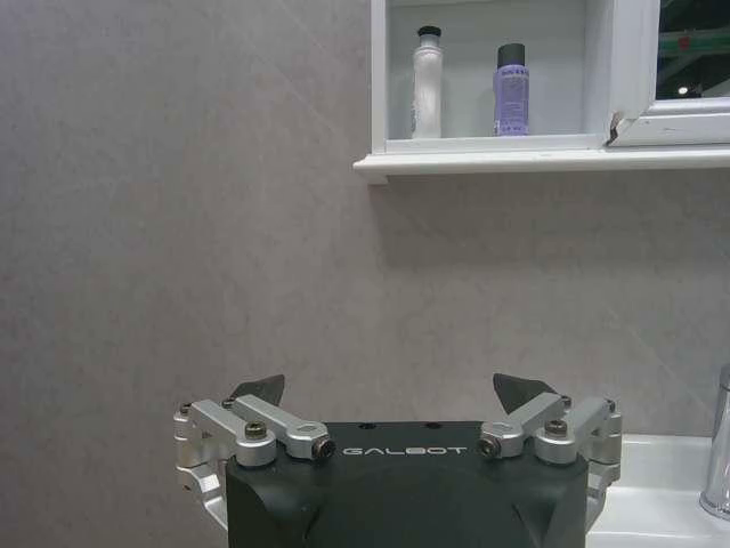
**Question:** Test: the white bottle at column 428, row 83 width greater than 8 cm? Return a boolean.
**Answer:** False

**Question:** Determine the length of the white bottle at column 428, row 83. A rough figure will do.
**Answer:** ~14 cm

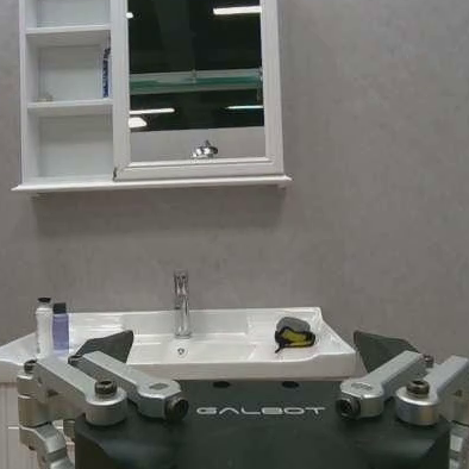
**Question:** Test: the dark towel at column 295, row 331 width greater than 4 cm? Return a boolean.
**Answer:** True

